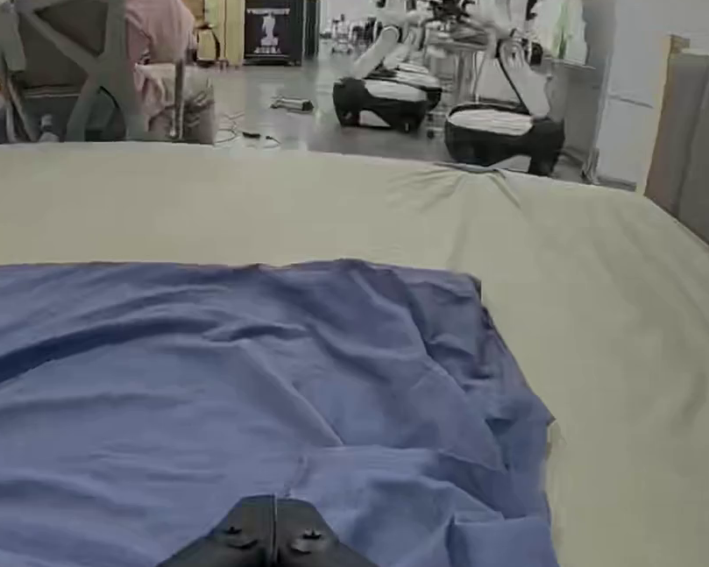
> For this image, is the camera closer to the spot at (400, 305) or not, when compared with the spot at (50, 257)? Yes or no?
yes
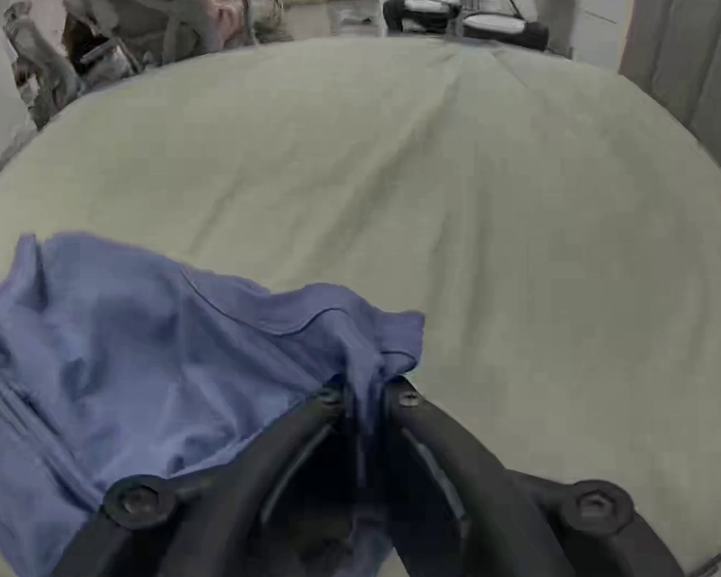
> For this image, is the camera closer to the spot at (494, 258) or not, when compared with the spot at (609, 34)? Yes or no?
yes
